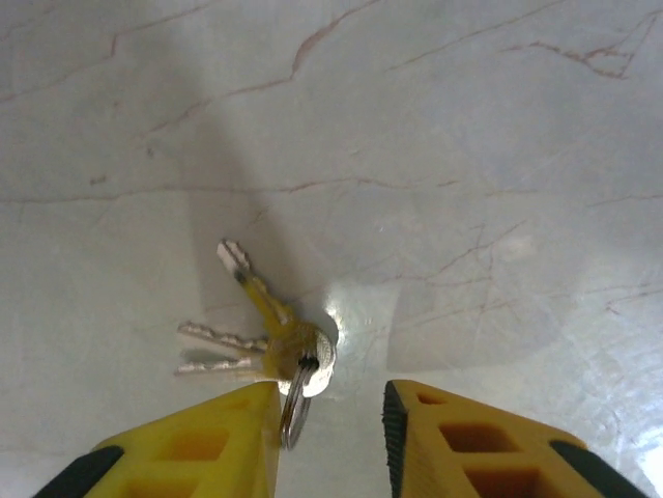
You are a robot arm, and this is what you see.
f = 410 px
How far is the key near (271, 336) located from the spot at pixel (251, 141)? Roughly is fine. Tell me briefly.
roughly 0.05 m
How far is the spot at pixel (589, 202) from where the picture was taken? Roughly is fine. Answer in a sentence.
That's 0.08 m.
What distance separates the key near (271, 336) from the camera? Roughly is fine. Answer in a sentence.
I'd estimate 0.10 m.
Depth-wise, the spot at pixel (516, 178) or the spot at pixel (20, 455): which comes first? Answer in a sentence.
That would be the spot at pixel (516, 178).
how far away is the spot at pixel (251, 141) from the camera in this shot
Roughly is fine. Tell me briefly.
0.08 m or so.
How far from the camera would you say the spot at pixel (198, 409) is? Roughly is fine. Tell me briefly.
Estimated at 0.08 m.
